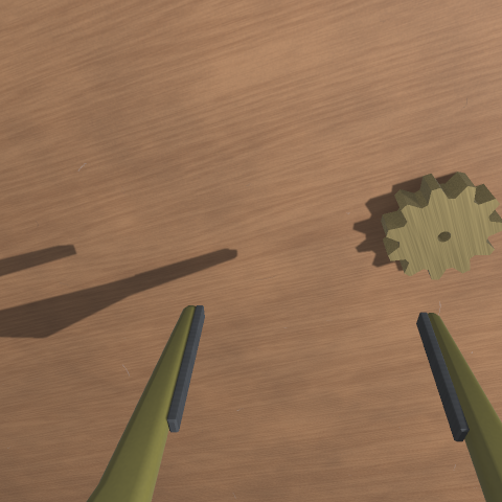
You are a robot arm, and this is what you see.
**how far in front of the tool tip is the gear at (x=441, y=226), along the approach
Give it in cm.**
5.6 centimetres.

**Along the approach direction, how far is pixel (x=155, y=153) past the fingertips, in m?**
0.066 metres.

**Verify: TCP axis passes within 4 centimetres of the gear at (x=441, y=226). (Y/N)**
N.

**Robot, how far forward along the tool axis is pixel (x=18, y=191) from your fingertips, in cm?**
6.5 centimetres.

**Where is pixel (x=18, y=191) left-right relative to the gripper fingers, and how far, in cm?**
Left by 12.8 centimetres.

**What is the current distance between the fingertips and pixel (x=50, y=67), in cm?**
13.0 centimetres.

